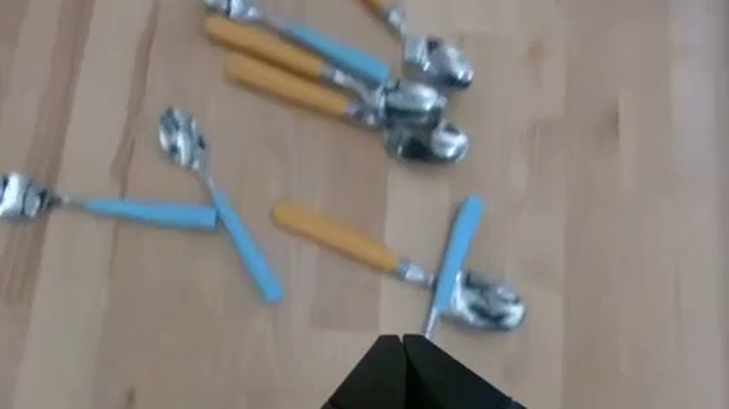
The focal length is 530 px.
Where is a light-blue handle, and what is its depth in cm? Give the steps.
Location: (342, 55)
Edges: (286, 27), (387, 78)
Size in the image = sqrt((387 - 286)^2 + (78 - 27)^2) = 113 px
Real size: about 8.7 cm
Depth = focal length * real size / size in the image = 530 * 8.7 / 113 = 40.8 cm
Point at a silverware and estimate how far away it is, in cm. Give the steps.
Location: (183, 140)
Edges: (166, 110), (264, 301)
Size in the image = sqrt((264 - 166)^2 + (301 - 110)^2) = 215 px
Real size: about 15.5 cm
Depth = focal length * real size / size in the image = 530 * 15.5 / 215 = 38.2 cm
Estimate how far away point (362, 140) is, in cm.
40.3
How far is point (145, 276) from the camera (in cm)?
36.5
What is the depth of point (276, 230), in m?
0.382
